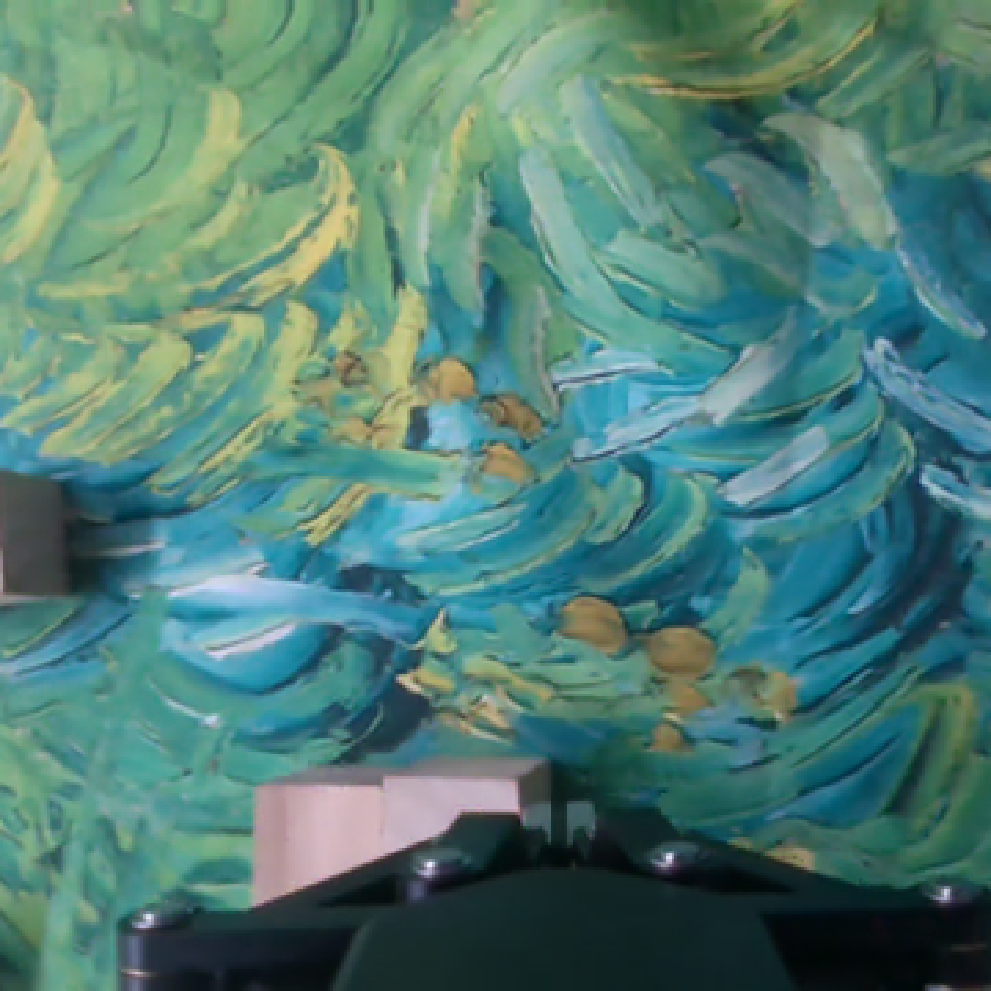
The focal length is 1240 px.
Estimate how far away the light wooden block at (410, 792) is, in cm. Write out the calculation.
Physical span ≈ 5.8 cm
Edge pixels: (253, 847), (508, 759)
Apparent span = √((508 - 253)² + (847 - 759)²) = 270 px
Distance = focal length × physical span / apparent span = 1240 × 5.8 / 270 = 26.6 cm
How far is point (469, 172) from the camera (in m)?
0.303
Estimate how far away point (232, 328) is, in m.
0.309
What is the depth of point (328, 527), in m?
0.301
